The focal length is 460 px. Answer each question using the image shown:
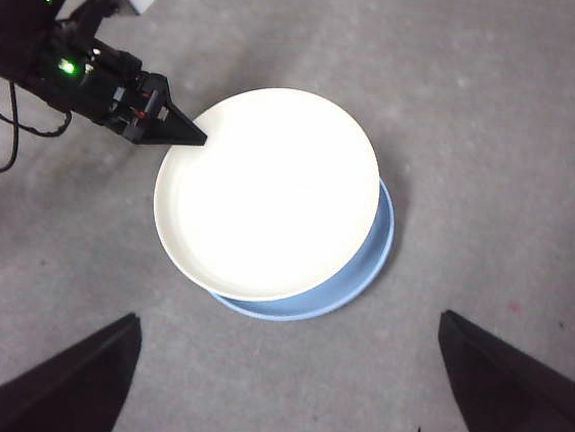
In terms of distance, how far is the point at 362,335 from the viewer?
0.401 meters

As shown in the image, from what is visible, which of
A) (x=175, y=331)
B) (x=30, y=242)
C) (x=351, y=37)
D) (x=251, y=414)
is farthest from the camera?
(x=351, y=37)

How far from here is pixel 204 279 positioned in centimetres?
39.4

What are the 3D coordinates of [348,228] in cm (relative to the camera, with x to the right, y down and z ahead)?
(5.3, 1.1, 40.1)

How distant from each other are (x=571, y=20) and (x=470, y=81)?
160 millimetres

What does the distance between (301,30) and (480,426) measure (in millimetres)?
584

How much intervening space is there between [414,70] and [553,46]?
16.3 centimetres

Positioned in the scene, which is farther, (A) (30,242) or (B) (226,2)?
(B) (226,2)

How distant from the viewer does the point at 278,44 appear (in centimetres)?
60.0

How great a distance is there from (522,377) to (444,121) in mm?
460

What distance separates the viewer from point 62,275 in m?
0.466

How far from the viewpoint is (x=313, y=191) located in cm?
43.1

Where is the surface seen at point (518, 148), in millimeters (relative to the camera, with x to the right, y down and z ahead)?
(238, -70, 478)

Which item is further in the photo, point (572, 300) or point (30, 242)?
point (30, 242)

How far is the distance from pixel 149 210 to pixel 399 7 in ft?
1.355

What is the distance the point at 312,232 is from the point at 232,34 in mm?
342

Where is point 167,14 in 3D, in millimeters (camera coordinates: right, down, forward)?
(-169, -284, 657)

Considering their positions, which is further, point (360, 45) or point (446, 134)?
point (360, 45)

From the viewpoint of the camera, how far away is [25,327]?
44.4cm

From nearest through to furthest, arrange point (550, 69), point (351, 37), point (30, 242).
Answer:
point (30, 242)
point (550, 69)
point (351, 37)

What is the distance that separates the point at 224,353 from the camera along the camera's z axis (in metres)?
0.408

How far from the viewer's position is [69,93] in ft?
1.179

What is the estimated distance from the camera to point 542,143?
0.478 meters
